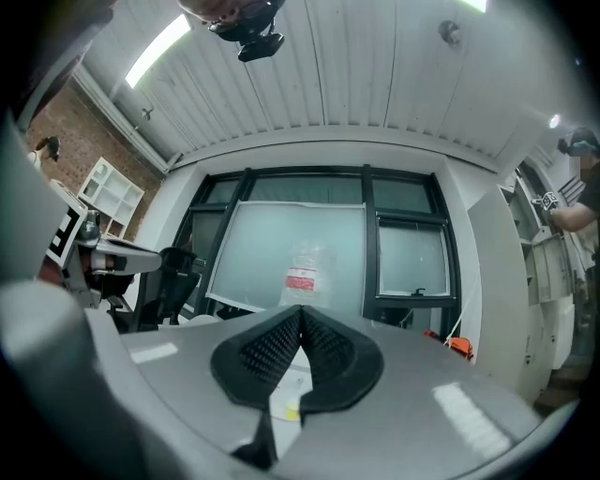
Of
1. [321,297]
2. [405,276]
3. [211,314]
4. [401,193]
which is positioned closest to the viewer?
[321,297]

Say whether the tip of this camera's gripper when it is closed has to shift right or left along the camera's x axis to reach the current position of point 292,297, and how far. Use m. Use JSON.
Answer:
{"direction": "left", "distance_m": 0.041}

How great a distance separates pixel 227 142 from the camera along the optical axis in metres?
1.817

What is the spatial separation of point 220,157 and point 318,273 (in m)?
2.288

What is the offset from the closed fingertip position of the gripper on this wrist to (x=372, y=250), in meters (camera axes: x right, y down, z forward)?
(0.651, 0.068, 1.100)

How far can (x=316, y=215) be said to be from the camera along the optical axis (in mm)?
1553

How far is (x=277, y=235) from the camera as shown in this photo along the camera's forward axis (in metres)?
1.539

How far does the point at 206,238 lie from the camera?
1.773m

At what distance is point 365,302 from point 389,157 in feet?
5.382

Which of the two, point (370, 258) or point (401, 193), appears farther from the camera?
point (401, 193)

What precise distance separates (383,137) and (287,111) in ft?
3.920

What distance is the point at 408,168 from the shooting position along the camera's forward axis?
1.463m

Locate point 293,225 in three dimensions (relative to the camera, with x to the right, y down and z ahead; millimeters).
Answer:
(-90, -134, 1554)

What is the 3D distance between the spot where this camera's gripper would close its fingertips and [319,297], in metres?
0.582

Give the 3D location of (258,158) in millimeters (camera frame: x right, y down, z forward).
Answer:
(-623, -1120, 1812)

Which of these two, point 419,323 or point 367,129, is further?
point 367,129

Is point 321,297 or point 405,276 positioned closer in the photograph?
point 321,297

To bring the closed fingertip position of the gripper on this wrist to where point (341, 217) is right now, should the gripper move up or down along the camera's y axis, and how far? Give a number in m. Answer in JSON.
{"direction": "up", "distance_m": 0.276}

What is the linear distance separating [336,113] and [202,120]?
1904 mm

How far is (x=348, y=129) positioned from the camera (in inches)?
55.80

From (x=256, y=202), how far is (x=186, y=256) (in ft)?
3.764

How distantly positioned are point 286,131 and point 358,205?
4.374 ft

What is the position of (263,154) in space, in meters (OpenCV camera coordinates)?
(-0.519, -1.136, 1.727)

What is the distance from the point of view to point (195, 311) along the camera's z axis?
123.3 centimetres

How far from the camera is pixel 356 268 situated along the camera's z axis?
126.3cm

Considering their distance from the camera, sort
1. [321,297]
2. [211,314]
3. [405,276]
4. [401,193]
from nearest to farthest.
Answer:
[321,297], [405,276], [211,314], [401,193]

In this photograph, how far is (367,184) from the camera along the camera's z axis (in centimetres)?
148.1
